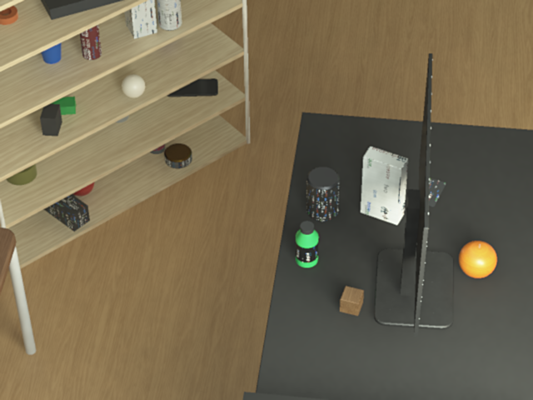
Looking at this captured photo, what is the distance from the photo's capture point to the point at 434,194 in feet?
11.124

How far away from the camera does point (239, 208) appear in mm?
4356

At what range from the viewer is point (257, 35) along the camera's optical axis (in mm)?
4936

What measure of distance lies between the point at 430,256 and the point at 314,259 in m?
0.259

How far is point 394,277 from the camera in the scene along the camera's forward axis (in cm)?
319.8

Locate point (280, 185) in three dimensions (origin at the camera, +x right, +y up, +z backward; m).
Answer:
(0.042, 0.044, -4.424)

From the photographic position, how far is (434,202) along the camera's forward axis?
3373 mm

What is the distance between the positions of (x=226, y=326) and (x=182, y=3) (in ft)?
3.052

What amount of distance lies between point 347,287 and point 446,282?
0.738 ft

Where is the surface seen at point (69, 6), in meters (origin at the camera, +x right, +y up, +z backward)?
(-0.518, 0.509, -3.829)

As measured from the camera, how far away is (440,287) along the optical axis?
317.5cm

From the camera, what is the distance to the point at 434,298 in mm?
3153

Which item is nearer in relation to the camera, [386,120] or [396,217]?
[396,217]

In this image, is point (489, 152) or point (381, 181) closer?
point (381, 181)

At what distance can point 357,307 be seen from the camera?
3113mm

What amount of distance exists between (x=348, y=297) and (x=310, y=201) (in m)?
0.286

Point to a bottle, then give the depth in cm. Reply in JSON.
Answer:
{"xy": [306, 245], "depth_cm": 318.4}

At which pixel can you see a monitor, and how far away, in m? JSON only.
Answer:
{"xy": [402, 272], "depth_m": 3.108}

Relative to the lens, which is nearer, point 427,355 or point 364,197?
point 427,355
